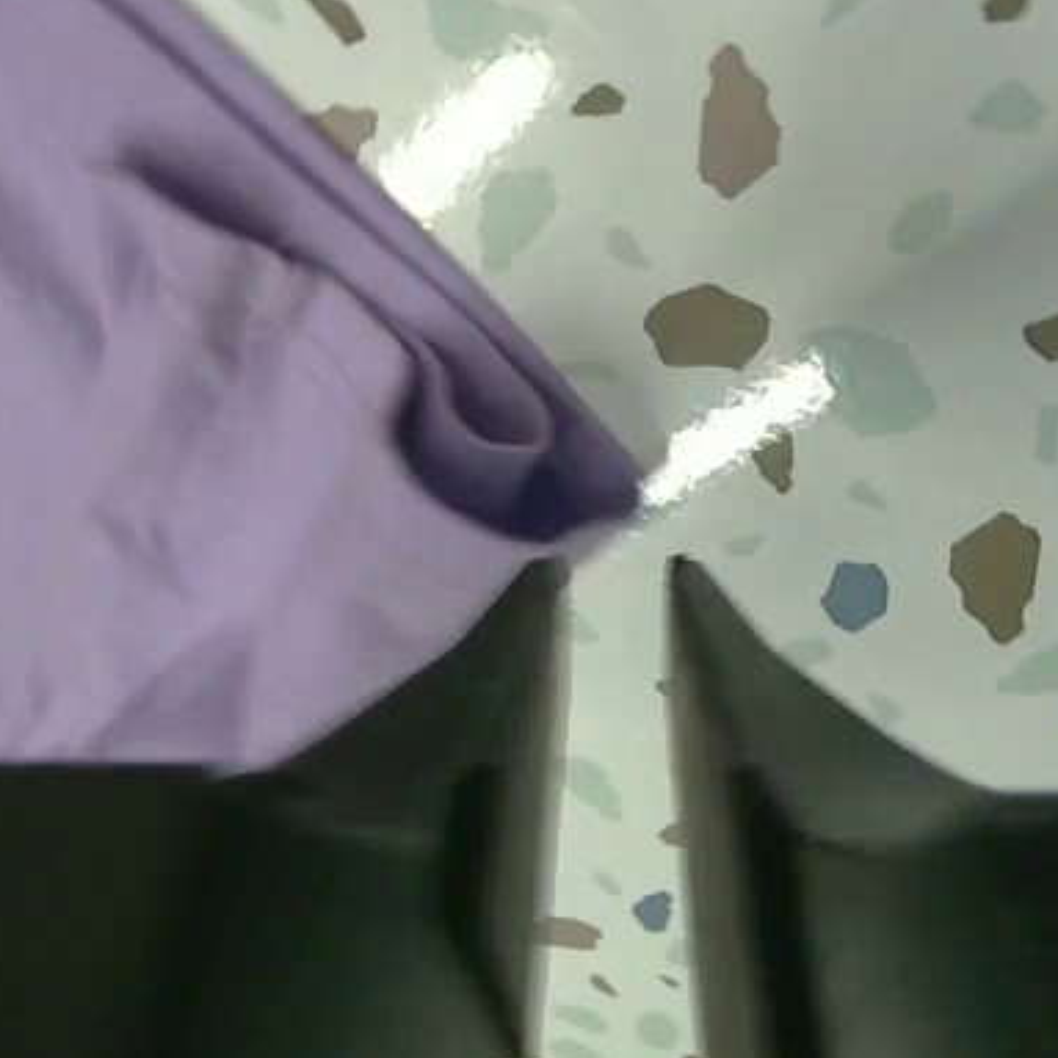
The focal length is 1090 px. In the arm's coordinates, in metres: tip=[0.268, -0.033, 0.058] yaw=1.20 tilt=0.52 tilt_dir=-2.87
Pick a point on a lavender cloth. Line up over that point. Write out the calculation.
Lavender cloth: at (131, 446)
Going straight down, the gripper lands at: (707, 424)
Gap right in the picture ≈ -0.125 m
Gap up in the picture ≈ -0.022 m
Picture right, in the arm's axes = (cos(yaw), sin(yaw)) = (cos(1.20), sin(1.20)) = (0.362, 0.932)
Picture up, in the arm's axes = (-sin(yaw), cos(yaw)) = (-0.932, 0.362)
Move = gap right · picture right + gap up · picture up = -0.125 · (0.362, 0.932) + (-0.022) · (-0.932, 0.362) = (-0.025, -0.124) m
Goal = tip + move = (0.268, -0.033) + (-0.025, -0.124) = (0.243, -0.157) m
Distance to move = √((-0.025)² + (-0.124)²) = 0.126 m
Lined up before the move (within 0.02 m)? 0.126 ≥ 0.02, so no
